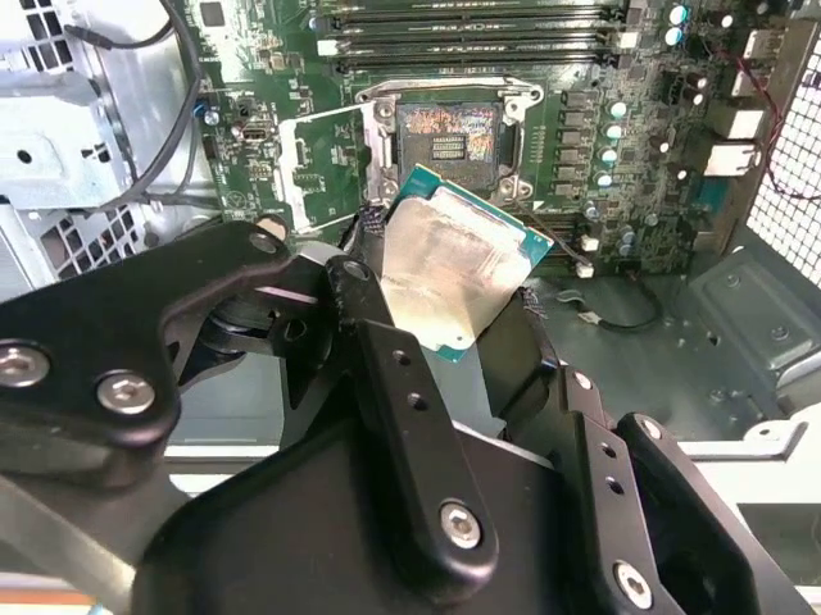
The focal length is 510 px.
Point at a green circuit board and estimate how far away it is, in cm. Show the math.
Position in the image: (562, 109)
Edges: (204, 137), (720, 137)
Span in the image = 720 - 204 = 516 px
Physical span ≈ 28.5 cm
Depth = focal length × physical span / span in the image = 510 × 28.5 / 516 = 28.2 cm
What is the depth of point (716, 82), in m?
0.27
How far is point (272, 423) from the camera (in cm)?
24.0
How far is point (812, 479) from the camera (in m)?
0.23
